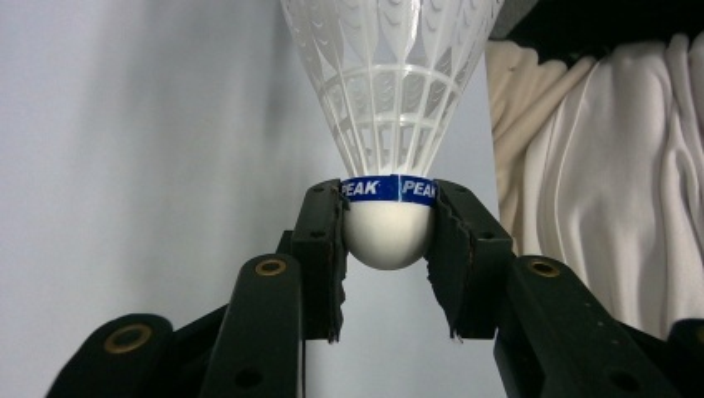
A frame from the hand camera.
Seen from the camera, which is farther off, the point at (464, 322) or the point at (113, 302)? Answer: the point at (113, 302)
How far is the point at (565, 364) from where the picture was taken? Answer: 0.049 m
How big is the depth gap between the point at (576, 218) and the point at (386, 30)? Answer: 0.173 m
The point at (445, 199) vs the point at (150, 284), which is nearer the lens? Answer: the point at (445, 199)
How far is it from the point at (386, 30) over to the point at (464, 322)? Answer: 0.067 m
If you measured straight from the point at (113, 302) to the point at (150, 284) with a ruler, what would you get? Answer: 0.021 m
